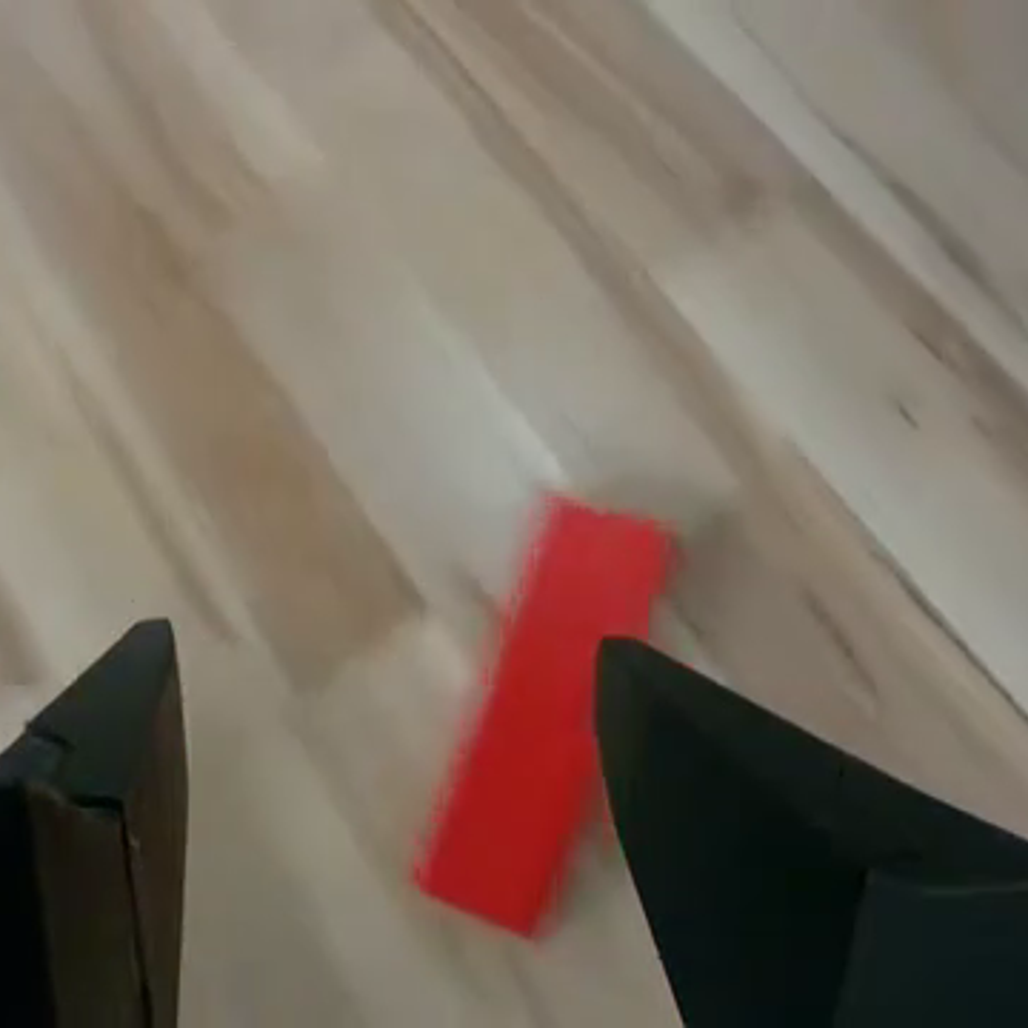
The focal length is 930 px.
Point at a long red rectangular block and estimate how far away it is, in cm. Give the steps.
Pixel: (523, 786)
Edges: (476, 914), (621, 514)
Size in pixels = √((621 − 476)² + (914 − 514)²) = 425 px
Real size ≈ 8.9 cm
Depth = focal length × real size / size in pixels = 930 × 8.9 / 425 = 19.5 cm
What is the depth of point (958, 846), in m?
0.061
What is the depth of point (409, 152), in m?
0.241
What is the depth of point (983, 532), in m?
0.191
